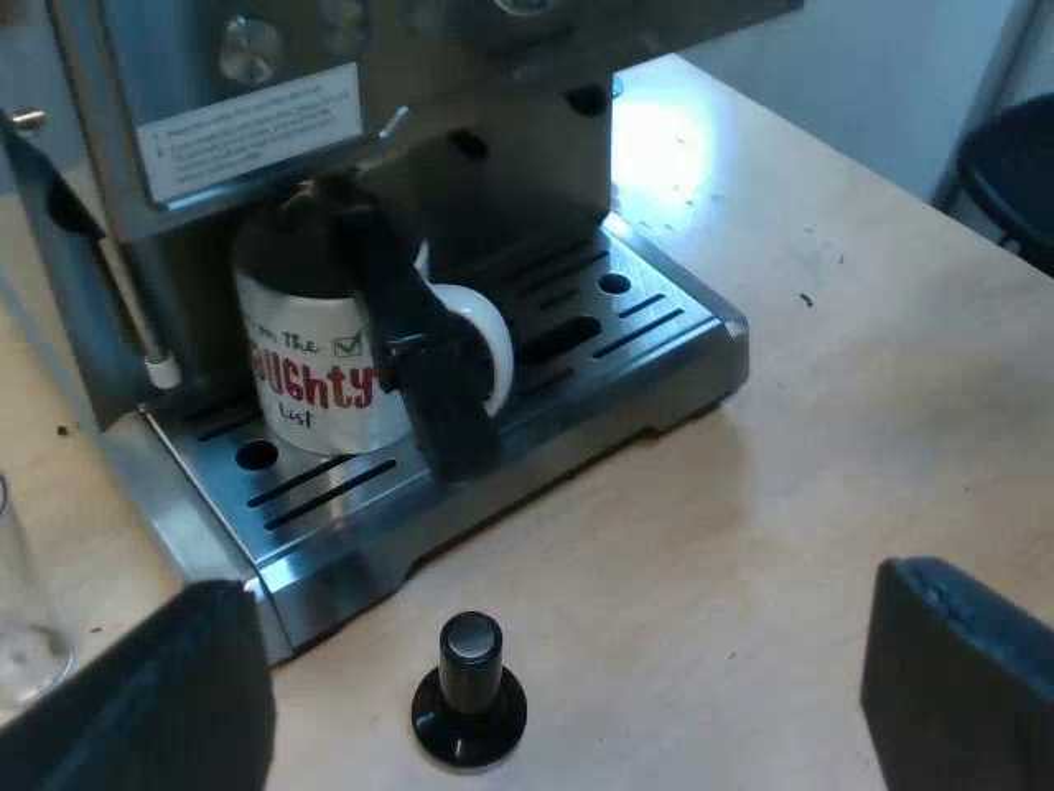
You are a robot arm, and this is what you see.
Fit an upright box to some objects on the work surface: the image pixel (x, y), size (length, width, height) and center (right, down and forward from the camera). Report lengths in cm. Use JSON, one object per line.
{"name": "black coffee tamper", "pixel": [470, 712], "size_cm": [4.8, 3.6, 6.8], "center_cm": [-2.3, 12.2, 40.8]}

